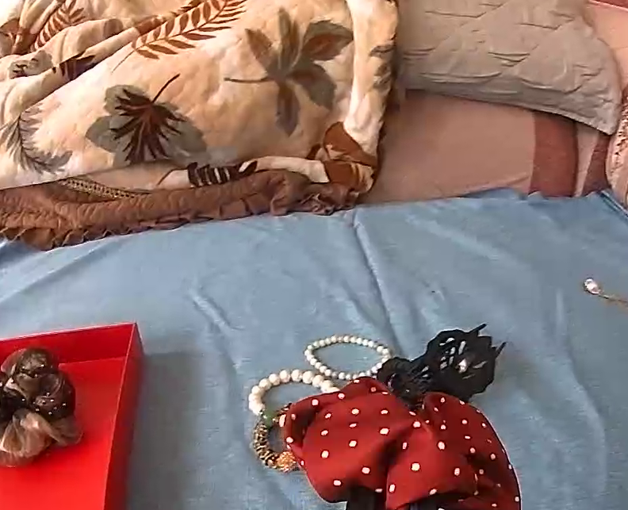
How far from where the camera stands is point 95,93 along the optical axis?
21.36 inches

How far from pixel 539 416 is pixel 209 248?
0.393m

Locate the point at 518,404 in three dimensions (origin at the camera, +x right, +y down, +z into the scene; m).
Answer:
(0.160, 0.114, 0.343)

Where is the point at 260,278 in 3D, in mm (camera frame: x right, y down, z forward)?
(-55, 23, 498)

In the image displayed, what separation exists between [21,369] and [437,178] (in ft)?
1.879

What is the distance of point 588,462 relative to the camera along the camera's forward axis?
0.941 feet

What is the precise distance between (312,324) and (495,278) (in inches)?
8.26

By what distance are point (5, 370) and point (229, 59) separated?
1.333 ft

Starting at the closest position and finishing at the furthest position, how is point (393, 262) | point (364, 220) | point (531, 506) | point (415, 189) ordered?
point (531, 506) < point (393, 262) < point (364, 220) < point (415, 189)

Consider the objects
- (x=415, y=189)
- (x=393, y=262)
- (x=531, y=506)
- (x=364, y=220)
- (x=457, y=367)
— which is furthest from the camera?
(x=415, y=189)

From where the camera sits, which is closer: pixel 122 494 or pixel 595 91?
pixel 122 494

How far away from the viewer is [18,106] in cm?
56.2

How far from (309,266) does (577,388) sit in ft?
0.958

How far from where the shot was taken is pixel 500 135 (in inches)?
26.69

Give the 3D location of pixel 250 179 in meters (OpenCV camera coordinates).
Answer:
(-0.081, -0.098, 0.616)

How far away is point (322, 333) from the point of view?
42.5 centimetres

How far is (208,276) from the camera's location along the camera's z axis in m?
0.503

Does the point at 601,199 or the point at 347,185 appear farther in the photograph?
the point at 601,199

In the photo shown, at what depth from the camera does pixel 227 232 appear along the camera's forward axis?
591 mm

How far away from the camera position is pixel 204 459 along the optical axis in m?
0.309

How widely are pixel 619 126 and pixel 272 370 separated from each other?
64.6 centimetres

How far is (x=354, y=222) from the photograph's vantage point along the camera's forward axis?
2.013ft

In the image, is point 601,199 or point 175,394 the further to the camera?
point 601,199
